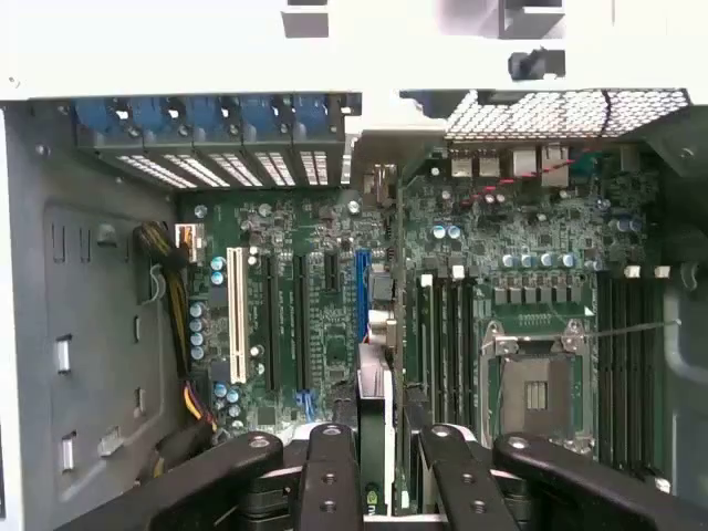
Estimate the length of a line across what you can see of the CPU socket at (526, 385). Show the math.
True span ≈ 7.7 cm
Endpoints: (479, 385), (590, 385)
Span in pixels = 590 − 479 = 111 px
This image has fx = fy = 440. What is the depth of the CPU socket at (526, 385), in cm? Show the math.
Distance from the camera = focal length × true span ÷ span in pixels = 440 × 7.7 ÷ 111 = 30.5 cm
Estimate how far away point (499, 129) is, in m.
0.235
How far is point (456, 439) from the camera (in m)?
0.106
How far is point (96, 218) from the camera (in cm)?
19.5
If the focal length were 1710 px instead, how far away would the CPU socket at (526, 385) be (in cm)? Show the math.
Distance from the camera = focal length × true span ÷ span in pixels = 1710 × 7.7 ÷ 111 = 118.6 cm
